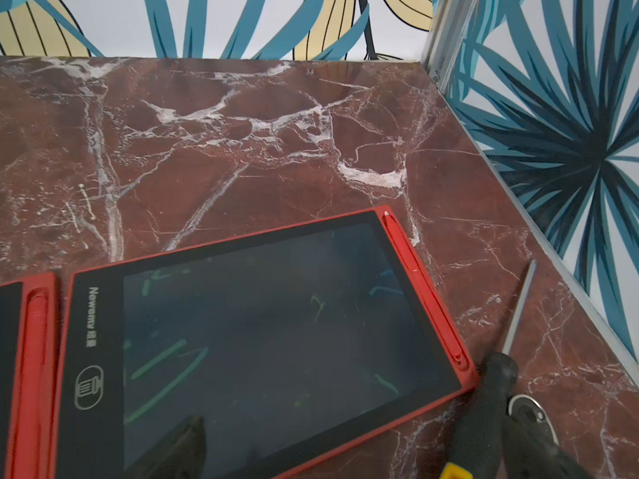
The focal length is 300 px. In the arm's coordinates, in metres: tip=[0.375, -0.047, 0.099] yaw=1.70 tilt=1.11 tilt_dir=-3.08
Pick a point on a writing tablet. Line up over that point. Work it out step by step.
Writing tablet: pixel (256, 327)
Where the gripper would land: (333, 456)
Error right in the image ~ -0.051 m
Error up in the image ~ 0.062 m
Image right, in the arm's axes = (cos(yaw), sin(yaw)) = (cos(1.70), sin(1.70)) = (-0.129, 0.992)
Image up, in the arm's axes = (-sin(yaw), cos(yaw)) = (-0.992, -0.129)
Move = error right * image right + error up * image up = -0.051 * (-0.129, 0.992) + 0.062 * (-0.992, -0.129) = (-0.055, -0.059) m
New position = tip + move = (0.375, -0.047) + (-0.055, -0.059) = (0.320, -0.106) m
Length of the move = sqrt((-0.055)**2 + (-0.059)**2) = 0.081 m
Lined up before the move (within 0.02 m)? 0.081 >= 0.02, so no
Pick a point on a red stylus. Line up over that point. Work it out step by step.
Red stylus: pixel (423, 291)
Where the gripper would land: (333, 456)
Error right in the image ~ 0.060 m
Error up in the image ~ 0.096 m
Image right, in the arm's axes = (cos(yaw), sin(yaw)) = (cos(1.70), sin(1.70)) = (-0.129, 0.992)
Image up, in the arm's axes = (-sin(yaw), cos(yaw)) = (-0.992, -0.129)
Move = error right * image right + error up * image up = 0.060 * (-0.129, 0.992) + 0.096 * (-0.992, -0.129) = (-0.103, 0.047) m
New position = tip + move = (0.375, -0.047) + (-0.103, 0.047) = (0.272, 0.000) m
Length of the move = sqrt((-0.103)**2 + 0.047**2) = 0.113 m
Lined up before the move (within 0.02 m)? 0.113 >= 0.02, so no
